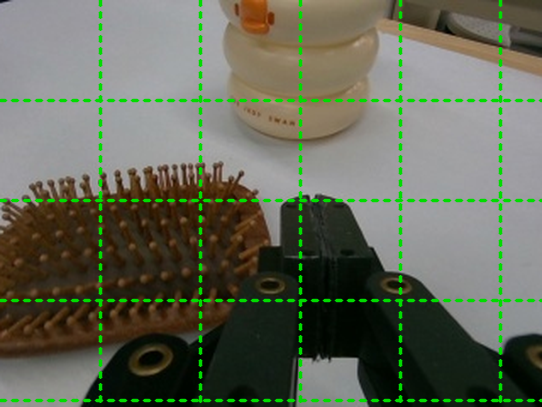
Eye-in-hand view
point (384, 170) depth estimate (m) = 0.23
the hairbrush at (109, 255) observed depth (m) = 0.16
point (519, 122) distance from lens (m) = 0.27
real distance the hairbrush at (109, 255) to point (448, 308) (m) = 0.16
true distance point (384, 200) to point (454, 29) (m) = 1.85
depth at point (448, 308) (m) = 0.17
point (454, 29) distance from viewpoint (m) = 1.68
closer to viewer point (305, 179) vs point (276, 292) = point (276, 292)
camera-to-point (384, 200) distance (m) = 0.21
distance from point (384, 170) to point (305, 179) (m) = 0.05
